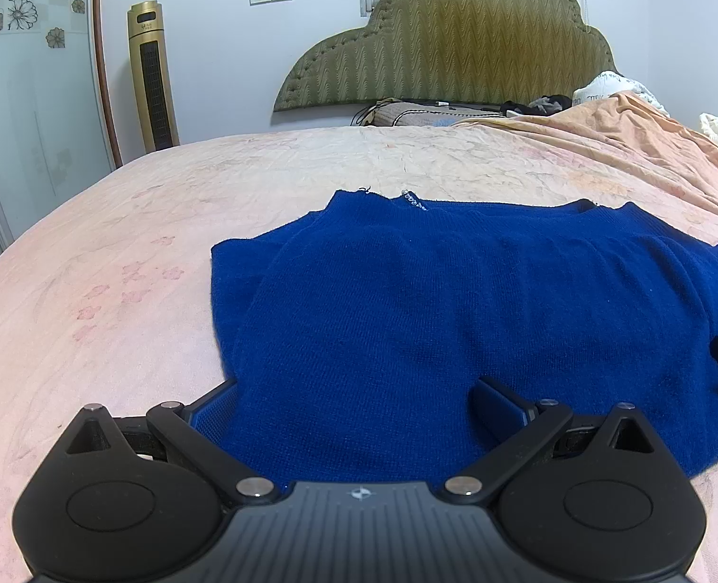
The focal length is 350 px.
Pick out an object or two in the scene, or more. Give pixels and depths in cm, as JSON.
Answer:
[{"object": "bed", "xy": [127, 248], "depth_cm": 26.9}, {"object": "headboard", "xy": [450, 49], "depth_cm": 119.1}, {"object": "sweater", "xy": [459, 305], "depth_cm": 16.3}, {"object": "tower fan", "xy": [153, 77], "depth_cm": 88.8}]

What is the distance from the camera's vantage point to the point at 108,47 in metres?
0.91

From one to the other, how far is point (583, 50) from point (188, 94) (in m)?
1.88

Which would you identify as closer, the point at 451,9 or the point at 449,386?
the point at 449,386

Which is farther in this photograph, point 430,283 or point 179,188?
point 179,188

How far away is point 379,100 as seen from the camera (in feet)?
4.23

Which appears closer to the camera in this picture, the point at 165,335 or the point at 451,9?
the point at 165,335

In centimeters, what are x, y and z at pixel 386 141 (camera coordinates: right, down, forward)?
(4.3, -23.6, 52.2)

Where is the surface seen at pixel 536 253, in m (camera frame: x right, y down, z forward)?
(0.107, -0.023, 0.194)

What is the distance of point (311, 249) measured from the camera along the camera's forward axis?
20.2 cm

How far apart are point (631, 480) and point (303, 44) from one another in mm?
1508

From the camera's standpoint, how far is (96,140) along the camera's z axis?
1.03m

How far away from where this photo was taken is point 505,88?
1.33 metres

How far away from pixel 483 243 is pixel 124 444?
0.20 m

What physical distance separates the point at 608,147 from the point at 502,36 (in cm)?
113.5

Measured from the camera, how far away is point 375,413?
130 millimetres

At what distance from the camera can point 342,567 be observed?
41 mm

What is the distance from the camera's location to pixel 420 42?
1.16 metres
